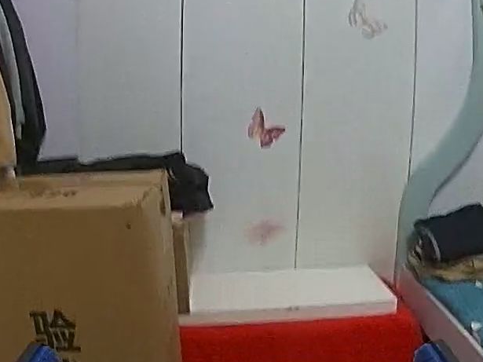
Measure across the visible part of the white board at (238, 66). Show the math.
Physical size ~ 39.6 cm
Edge pixels: (182, 66), (301, 68)
Size in the image = sqrt((301 - 182)**2 + (68 - 66)**2) = 119 px
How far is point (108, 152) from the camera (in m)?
1.604
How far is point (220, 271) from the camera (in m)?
1.736
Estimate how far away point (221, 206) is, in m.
1.681
